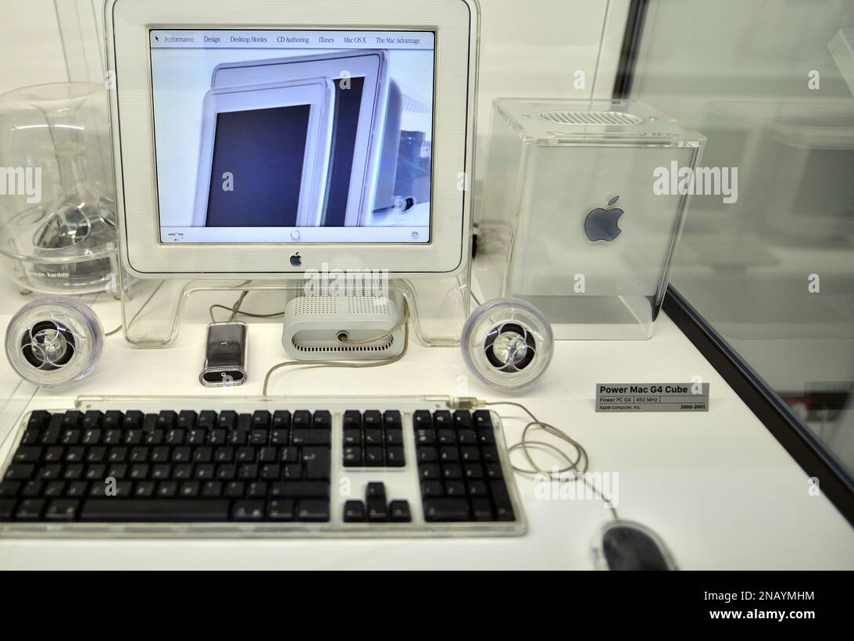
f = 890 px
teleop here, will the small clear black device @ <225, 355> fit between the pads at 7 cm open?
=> Yes.
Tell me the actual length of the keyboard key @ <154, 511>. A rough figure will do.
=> ~12 cm.
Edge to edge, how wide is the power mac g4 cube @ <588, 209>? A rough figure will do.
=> ~22 cm.
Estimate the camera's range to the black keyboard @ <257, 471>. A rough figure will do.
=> ~74 cm.
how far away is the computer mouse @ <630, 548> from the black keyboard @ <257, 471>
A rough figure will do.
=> ~30 cm.
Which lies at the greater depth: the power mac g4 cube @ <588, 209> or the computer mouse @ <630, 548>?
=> The power mac g4 cube.
